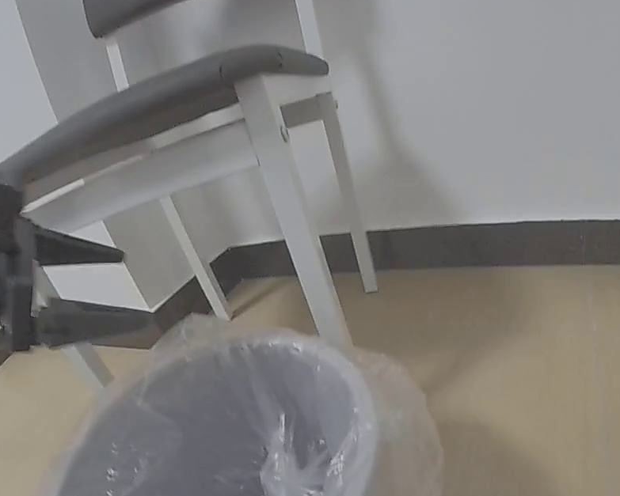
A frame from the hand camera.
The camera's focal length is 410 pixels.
<question>quick check: pixel (x=475, y=149) or pixel (x=576, y=342) closer to cam? Use a full sentence.</question>
<answer>Pixel (x=475, y=149) and pixel (x=576, y=342) differ in depth, and the closer of them is pixel (x=576, y=342).</answer>
<question>Pixel (x=120, y=480) is how far from the camera? Give it in m. Use a full sentence.</question>
<answer>Pixel (x=120, y=480) sits 0.269 m from the camera.</answer>
<question>What is the depth value of pixel (x=243, y=92)? Give it in m. Use a full sentence.</question>
<answer>The depth of pixel (x=243, y=92) is 0.334 m.</answer>
<question>Relative to the camera, is pixel (x=334, y=139) farther off than pixel (x=522, y=427)?</question>
<answer>yes</answer>
<question>Could you estimate how far pixel (x=151, y=476) is from the camera? Give it in m. Use a full sentence.</question>
<answer>From the viewpoint of this photo, pixel (x=151, y=476) is 0.285 m away.</answer>
